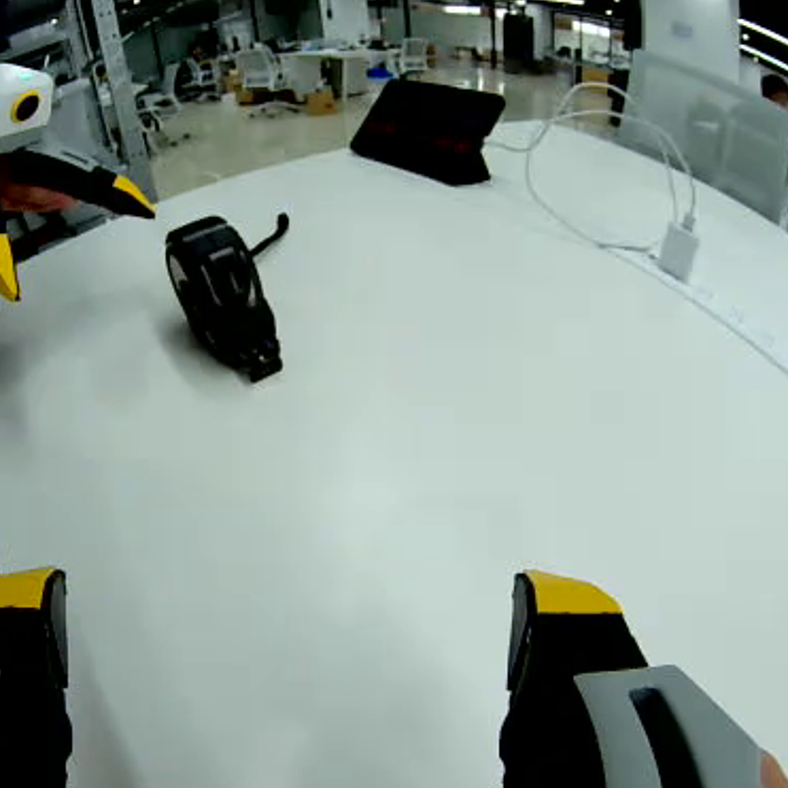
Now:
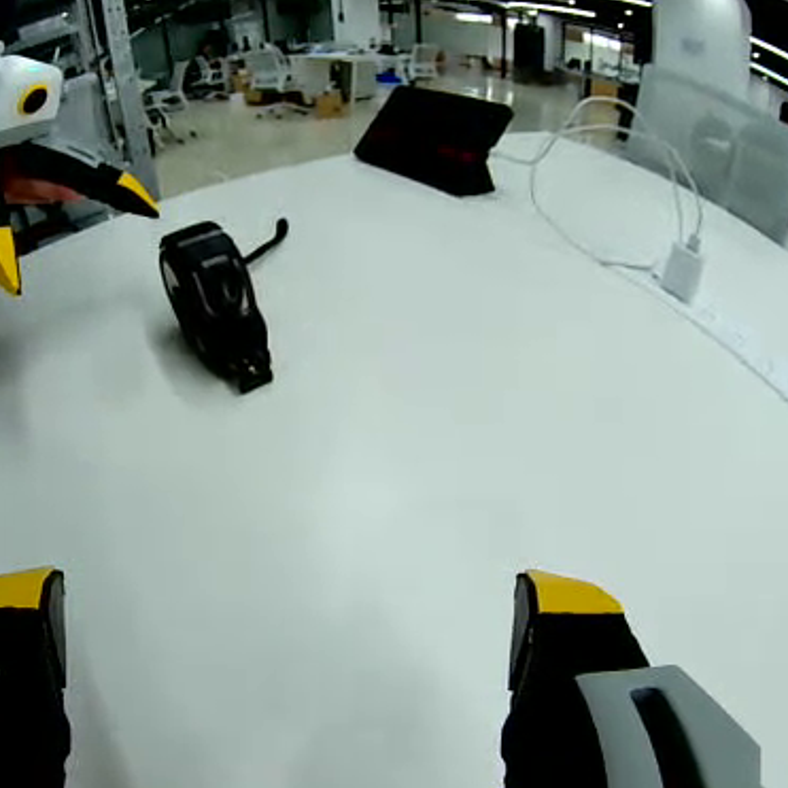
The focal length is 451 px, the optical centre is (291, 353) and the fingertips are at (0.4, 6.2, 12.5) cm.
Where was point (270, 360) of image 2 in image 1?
[279, 349]
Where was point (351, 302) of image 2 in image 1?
[354, 292]
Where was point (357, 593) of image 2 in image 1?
[362, 591]
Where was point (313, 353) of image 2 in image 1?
[318, 346]
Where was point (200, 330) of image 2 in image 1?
[209, 323]
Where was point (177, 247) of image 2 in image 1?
[183, 242]
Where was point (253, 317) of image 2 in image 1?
[261, 307]
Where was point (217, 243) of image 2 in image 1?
[222, 236]
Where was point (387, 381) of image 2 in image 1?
[393, 367]
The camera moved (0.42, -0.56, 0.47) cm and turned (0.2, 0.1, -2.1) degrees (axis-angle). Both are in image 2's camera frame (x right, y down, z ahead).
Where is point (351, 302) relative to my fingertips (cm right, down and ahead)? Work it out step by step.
Same point in image 1: (354, 292)
Lens distortion: small
With the camera's turn undone = (354, 292) rotated by (-0.2, -0.1, 2.1) degrees = (355, 296)
Shift in y = 296 - 302 = -6 px, too small to triangulate
Estimated depth ≈ 34.3 cm
Right of the camera = (x - centre x) * depth / focal length = (351 - 291) * 34.3 / 451 = 4.6 cm
Down from the camera = (y - centre y) * depth / focal length = (302 - 353) * 34.3 / 451 = -3.9 cm
From the fingertips = (right, down, depth) - fingertips = (4.6, -3.9, 34.3) - (0.4, 6.2, 12.5) = (4.2, -10.1, 21.8) cm
Would closing now pinch that exact spot? no
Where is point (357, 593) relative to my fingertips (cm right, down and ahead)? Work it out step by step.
Same point in image 1: (362, 591)
Lens distortion: too large to triangulate
Estimated depth ≈ 17.6 cm
Right of the camera ≈ 2.9 cm
Down from the camera ≈ 10.5 cm
From the fingertips = (right, down, depth) - fingertips = (2.9, 10.5, 17.6) - (0.4, 6.2, 12.5) = (2.5, 4.3, 5.1) cm
Would closing now pinch that exact spot? no
